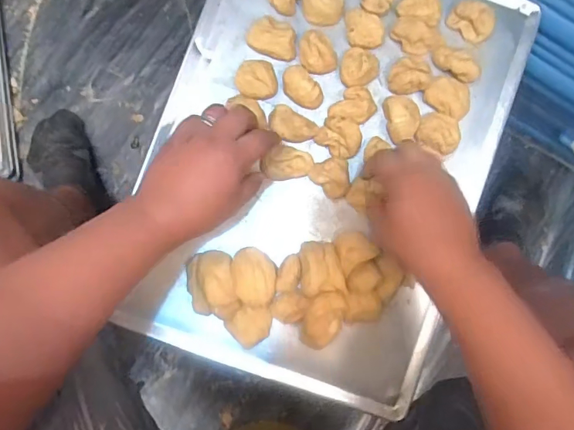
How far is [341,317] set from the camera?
17.50 inches

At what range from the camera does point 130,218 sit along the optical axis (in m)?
0.341

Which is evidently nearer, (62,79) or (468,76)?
(468,76)

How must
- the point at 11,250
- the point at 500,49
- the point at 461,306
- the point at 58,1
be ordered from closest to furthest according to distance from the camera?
the point at 461,306 < the point at 11,250 < the point at 500,49 < the point at 58,1

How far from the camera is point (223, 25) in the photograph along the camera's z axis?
0.464 meters

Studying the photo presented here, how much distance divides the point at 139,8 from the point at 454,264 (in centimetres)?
70.7

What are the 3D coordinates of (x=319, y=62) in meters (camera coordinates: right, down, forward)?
(0.032, -0.152, 0.454)

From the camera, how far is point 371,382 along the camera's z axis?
0.462 m

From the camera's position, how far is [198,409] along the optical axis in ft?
2.495

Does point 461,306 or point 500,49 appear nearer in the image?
point 461,306

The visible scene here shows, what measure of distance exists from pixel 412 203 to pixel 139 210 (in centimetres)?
20.9

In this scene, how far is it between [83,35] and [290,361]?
656mm

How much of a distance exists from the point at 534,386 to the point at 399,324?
179 millimetres

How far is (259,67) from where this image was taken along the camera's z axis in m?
0.454

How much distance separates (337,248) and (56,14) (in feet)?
2.163

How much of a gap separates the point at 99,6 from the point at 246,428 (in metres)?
0.748

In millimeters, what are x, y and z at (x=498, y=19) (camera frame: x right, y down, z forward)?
(222, -205, 473)

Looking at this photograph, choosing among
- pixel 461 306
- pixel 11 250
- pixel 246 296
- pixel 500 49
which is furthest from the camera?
pixel 500 49

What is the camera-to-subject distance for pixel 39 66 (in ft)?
2.546

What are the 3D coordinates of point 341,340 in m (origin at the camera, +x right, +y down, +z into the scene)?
(0.056, 0.126, 0.464)

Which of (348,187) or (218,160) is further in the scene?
(348,187)

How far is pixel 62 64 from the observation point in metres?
0.784

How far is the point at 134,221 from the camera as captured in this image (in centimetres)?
34.2
